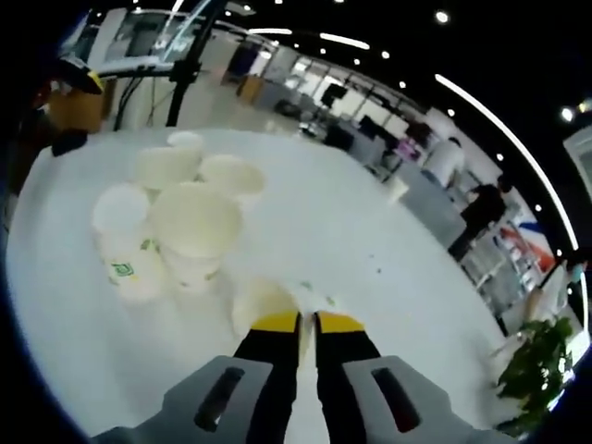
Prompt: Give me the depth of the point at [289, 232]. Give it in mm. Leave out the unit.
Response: 294

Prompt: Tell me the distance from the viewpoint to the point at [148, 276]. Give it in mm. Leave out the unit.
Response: 117

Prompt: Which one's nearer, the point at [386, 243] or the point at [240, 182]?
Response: point at [240, 182]

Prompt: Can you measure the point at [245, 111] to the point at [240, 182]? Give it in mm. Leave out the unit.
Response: 4463

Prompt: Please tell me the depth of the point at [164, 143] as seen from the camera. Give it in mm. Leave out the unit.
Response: 289

